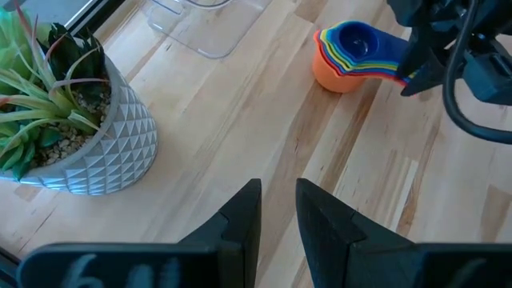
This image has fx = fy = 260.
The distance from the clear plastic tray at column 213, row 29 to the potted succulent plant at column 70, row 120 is 269 mm.
